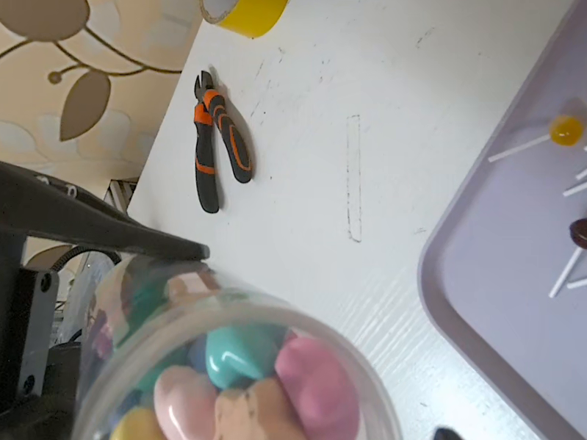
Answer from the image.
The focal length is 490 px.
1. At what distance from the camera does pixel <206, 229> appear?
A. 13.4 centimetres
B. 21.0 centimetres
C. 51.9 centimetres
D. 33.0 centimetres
C.
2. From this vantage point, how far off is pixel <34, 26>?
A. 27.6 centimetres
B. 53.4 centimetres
B.
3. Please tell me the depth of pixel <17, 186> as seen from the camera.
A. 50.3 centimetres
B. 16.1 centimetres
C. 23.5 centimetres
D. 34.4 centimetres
B.
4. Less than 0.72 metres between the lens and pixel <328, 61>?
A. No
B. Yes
B.
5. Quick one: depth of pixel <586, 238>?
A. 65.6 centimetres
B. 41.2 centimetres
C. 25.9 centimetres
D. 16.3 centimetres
C.
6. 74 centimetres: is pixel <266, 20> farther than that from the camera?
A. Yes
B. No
B.
